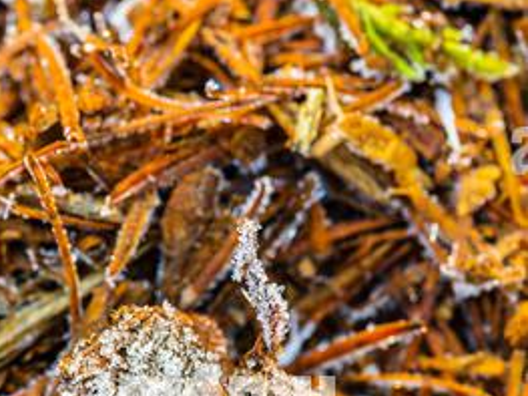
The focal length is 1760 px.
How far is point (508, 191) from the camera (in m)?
0.151
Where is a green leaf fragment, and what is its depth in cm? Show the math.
Position in the image: (422, 45)
Edges: (352, 5), (510, 75)
Size in pixels = sqrt((510 - 352)^2 + (75 - 5)^2) = 173 px
True size: about 1.5 cm
Depth = focal length * true size / size in pixels = 1760 * 1.5 / 173 = 15.3 cm
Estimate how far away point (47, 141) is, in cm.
14.4
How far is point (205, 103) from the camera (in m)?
0.147
